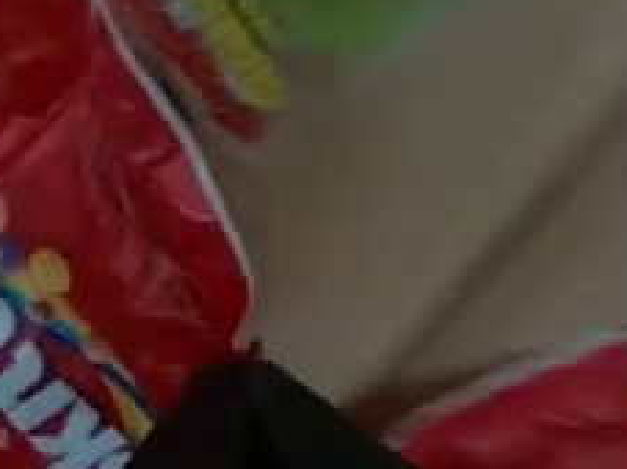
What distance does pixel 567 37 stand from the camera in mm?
119

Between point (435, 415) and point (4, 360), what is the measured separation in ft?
0.20

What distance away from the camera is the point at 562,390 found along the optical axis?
0.443 feet

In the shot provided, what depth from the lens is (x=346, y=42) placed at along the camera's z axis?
11.5cm

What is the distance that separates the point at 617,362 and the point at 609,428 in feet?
0.03

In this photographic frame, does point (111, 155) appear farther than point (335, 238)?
No

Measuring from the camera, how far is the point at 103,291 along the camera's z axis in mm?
107

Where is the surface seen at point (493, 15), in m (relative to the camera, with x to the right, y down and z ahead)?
(0.021, -0.027, 0.117)

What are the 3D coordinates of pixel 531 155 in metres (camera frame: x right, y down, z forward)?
(0.027, -0.010, 0.123)

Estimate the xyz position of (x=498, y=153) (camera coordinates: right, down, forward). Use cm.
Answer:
(2.3, -1.1, 12.3)

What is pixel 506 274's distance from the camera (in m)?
0.13

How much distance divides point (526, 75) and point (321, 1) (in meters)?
0.03

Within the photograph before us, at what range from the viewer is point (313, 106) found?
0.12 metres

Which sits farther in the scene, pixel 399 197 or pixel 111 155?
pixel 399 197

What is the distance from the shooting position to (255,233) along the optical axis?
122 millimetres

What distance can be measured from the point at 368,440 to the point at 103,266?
0.04 meters

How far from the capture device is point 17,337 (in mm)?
109

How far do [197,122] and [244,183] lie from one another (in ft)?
0.04

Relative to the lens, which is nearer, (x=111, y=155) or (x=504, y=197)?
(x=111, y=155)

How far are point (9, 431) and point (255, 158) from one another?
4.9 centimetres

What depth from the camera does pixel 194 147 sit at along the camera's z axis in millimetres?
106
